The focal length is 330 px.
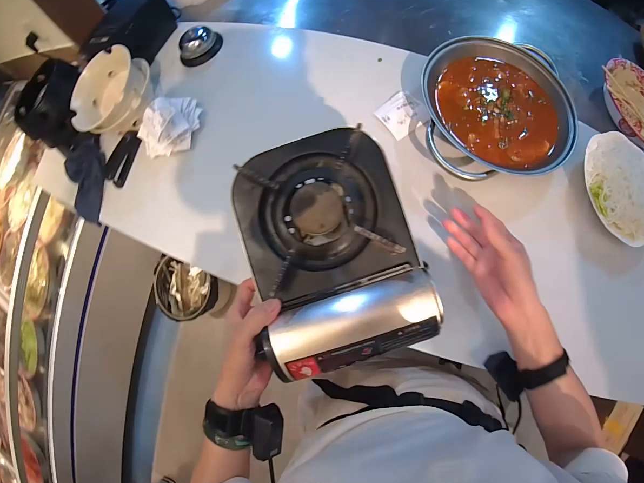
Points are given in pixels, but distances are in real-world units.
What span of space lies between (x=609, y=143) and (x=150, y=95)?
818 millimetres

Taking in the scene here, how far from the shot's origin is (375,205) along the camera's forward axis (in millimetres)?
335

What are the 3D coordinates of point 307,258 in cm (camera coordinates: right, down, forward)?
(-1.5, 1.8, 35.0)

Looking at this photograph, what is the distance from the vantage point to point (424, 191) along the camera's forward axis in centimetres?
45.9

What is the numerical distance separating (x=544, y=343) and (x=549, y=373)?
0.037m

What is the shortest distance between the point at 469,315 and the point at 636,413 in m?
1.121

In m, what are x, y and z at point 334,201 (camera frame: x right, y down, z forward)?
(0.012, -0.039, 0.329)

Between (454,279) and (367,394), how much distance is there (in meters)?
0.197

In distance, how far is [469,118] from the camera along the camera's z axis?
0.432 metres

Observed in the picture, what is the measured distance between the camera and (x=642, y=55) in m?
0.442

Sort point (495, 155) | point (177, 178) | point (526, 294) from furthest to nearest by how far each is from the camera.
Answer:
point (177, 178) > point (495, 155) > point (526, 294)

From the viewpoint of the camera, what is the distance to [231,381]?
0.320m

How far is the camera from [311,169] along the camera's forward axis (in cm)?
34.9

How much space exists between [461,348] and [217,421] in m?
0.327

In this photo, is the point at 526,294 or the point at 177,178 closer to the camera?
the point at 526,294

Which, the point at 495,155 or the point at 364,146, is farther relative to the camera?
the point at 495,155

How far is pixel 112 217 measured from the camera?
0.531 meters

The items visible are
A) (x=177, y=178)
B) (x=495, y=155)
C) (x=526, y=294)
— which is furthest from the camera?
(x=177, y=178)

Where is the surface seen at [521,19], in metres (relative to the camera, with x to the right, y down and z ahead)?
(0.425, -0.514, 0.522)

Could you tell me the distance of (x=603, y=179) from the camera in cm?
37.1

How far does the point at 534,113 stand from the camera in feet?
1.376

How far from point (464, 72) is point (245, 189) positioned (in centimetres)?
38.9
